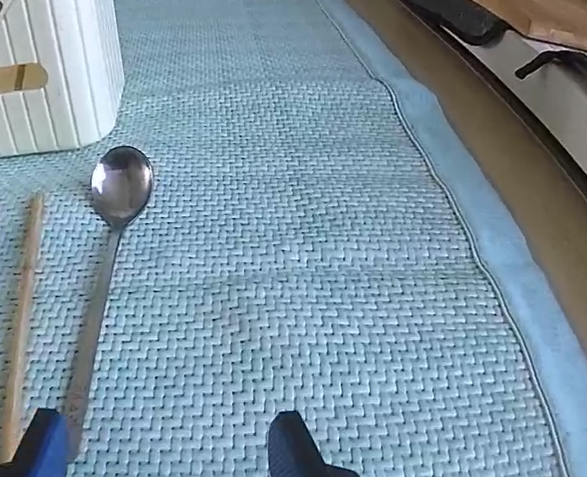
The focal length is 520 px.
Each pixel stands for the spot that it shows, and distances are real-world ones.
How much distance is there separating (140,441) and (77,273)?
0.10m

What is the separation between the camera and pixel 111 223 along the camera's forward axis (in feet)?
0.85

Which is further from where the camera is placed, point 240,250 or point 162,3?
point 162,3

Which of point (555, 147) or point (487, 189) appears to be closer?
point (487, 189)

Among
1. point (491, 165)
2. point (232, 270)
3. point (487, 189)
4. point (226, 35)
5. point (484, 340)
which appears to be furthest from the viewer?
point (226, 35)

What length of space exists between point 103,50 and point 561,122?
32.2 cm

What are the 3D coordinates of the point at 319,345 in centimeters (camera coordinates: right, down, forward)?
(1.1, 4.4, 21.4)

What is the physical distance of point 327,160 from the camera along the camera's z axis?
0.33 meters

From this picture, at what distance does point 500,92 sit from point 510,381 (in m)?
0.32

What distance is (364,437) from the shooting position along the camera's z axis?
0.605 ft

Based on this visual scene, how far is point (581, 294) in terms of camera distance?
0.840 feet

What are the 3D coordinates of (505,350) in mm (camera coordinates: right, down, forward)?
(100, 48, 221)

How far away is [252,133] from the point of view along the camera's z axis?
34.6 cm

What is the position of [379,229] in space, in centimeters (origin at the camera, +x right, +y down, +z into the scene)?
(4.7, -0.5, 27.7)

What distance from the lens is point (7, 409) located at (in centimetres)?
16.7

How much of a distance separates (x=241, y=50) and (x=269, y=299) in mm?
312

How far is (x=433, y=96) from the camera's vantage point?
0.40 meters

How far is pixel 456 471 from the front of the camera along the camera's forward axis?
0.578 ft

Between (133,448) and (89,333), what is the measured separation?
0.06 m

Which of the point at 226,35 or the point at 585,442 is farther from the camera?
the point at 226,35

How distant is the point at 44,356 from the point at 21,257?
0.07 metres

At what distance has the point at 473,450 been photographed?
183 mm

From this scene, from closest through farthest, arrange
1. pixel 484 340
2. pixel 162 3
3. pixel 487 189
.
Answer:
pixel 484 340 < pixel 487 189 < pixel 162 3
